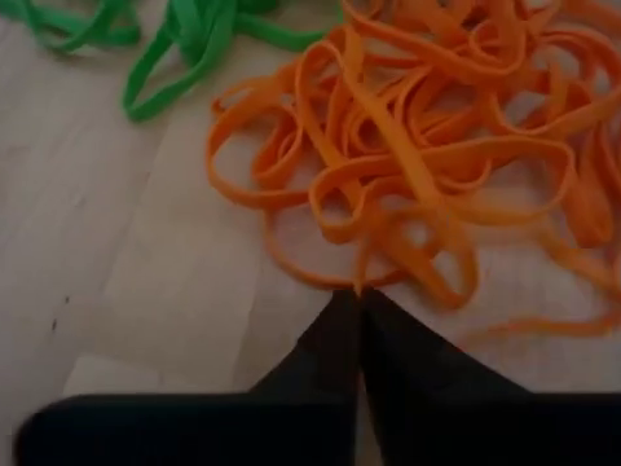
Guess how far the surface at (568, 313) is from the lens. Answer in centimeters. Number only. 10.6
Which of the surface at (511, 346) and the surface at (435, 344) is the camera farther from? surface at (511, 346)
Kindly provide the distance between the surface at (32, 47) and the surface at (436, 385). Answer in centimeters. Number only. 17.6
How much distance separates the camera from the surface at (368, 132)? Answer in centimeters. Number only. 11.8
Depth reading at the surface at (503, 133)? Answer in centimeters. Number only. 11.0
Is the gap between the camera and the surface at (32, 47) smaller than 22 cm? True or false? true
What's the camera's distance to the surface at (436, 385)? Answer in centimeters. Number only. 6.0
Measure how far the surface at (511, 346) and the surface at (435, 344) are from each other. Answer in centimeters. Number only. 4.2
